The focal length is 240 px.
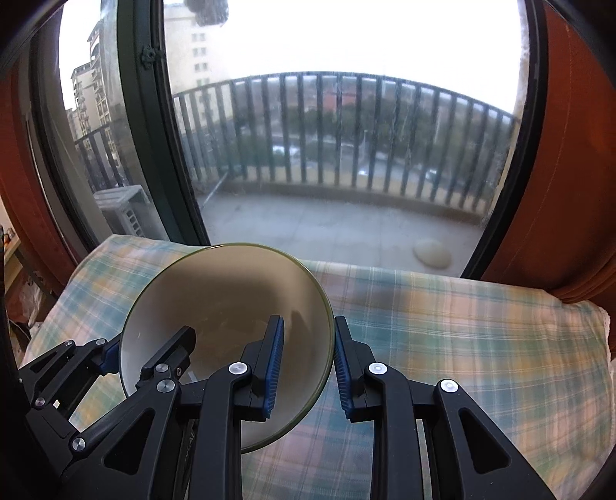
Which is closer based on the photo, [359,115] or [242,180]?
[359,115]

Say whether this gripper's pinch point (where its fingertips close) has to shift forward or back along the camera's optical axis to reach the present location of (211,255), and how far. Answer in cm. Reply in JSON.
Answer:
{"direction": "forward", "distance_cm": 2.0}

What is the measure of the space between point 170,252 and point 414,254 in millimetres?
498

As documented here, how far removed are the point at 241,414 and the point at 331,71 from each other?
1.384 feet

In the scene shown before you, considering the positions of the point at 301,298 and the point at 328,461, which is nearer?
the point at 301,298

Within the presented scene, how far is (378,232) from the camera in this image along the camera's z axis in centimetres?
49.2

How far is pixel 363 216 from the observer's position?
1.562 ft

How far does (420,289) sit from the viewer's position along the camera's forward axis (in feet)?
0.927

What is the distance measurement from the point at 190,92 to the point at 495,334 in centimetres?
66.9

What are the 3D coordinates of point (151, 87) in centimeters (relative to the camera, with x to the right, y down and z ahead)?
(-31.4, -36.0, 30.4)

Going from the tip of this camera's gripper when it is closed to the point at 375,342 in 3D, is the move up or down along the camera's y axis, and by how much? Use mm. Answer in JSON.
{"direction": "down", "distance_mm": 51}

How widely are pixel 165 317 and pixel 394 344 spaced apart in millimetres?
226

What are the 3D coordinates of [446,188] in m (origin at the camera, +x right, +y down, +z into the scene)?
(0.263, -0.141, 0.374)

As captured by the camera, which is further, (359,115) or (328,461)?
(359,115)

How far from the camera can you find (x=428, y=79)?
0.246 m

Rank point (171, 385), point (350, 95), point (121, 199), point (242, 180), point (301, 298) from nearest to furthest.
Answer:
point (171, 385) < point (301, 298) < point (350, 95) < point (242, 180) < point (121, 199)

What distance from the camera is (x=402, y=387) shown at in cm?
6.5

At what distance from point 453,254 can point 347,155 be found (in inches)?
12.69

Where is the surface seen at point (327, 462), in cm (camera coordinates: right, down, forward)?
(1.9, 18.0, 15.9)

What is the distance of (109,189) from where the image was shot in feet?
4.263

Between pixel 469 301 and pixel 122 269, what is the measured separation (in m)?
0.554

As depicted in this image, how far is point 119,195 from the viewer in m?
1.191

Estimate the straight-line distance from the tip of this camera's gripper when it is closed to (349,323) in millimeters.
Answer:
147

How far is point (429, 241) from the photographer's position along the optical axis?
18.40 inches

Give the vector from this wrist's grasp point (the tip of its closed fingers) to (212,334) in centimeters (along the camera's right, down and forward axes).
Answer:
(-6.7, 1.3, 2.5)

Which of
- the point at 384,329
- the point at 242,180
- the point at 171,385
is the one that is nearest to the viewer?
the point at 171,385

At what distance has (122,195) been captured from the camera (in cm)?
118.2
